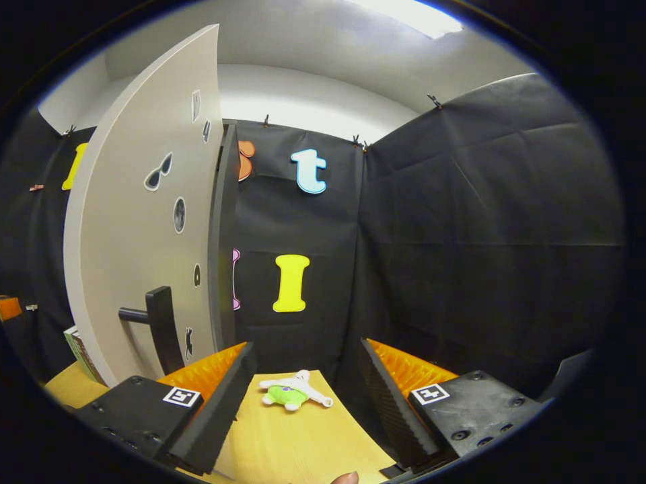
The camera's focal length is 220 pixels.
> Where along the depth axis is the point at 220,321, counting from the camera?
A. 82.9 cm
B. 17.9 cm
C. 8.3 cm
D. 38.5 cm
D. 38.5 cm
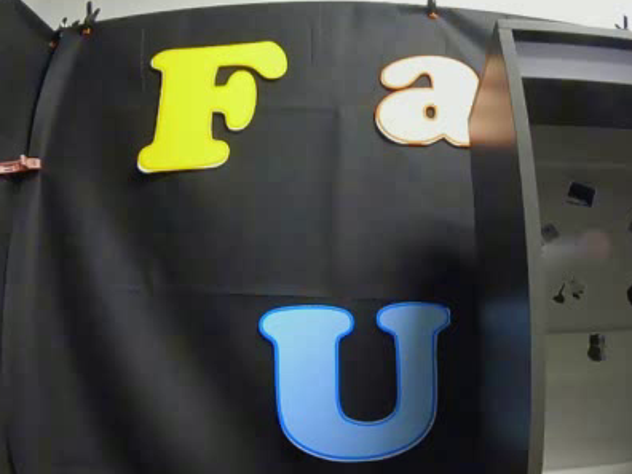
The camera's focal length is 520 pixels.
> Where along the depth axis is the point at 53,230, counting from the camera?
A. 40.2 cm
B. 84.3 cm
B. 84.3 cm
